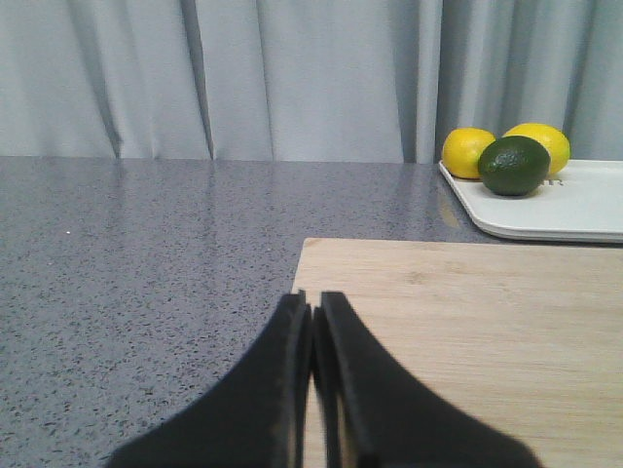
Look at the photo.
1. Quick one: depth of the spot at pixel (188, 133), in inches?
27.2in
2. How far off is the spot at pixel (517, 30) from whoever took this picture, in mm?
680mm
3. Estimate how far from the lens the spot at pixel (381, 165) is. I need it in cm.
68.0cm
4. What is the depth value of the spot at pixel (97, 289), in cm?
34.0cm
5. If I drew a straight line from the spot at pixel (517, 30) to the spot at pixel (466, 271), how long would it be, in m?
0.494m
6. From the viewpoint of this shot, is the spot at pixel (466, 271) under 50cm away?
yes
